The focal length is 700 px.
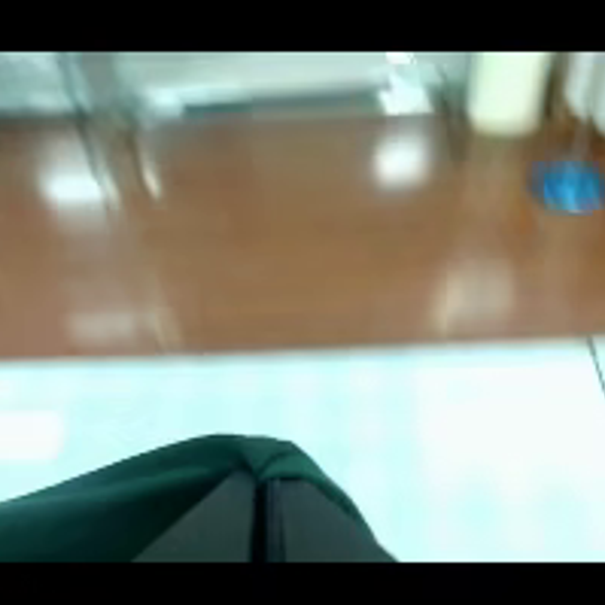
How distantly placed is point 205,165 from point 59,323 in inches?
16.60

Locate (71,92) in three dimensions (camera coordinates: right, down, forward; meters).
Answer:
(-0.418, -0.380, 1.263)

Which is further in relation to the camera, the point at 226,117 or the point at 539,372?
the point at 226,117

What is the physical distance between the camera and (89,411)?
848 millimetres

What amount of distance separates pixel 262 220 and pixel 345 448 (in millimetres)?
449

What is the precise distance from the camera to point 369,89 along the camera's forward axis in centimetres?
128.2

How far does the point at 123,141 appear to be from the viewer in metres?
1.315

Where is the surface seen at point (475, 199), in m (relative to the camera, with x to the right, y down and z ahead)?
(0.267, -0.159, 1.110)

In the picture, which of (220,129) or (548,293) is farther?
(220,129)

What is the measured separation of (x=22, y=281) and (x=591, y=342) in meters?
0.795

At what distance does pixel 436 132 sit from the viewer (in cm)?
126.2

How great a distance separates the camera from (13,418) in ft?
2.780

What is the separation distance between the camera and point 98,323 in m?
0.958

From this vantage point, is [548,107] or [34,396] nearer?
[34,396]

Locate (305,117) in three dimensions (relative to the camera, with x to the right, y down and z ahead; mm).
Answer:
(5, -348, 1338)

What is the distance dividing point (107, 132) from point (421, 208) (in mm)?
630

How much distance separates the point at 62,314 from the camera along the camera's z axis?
0.974 meters

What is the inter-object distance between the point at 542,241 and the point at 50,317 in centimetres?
70.8

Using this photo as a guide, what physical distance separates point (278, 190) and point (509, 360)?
491 millimetres

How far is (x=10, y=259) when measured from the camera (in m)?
1.074

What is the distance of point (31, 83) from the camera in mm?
1254
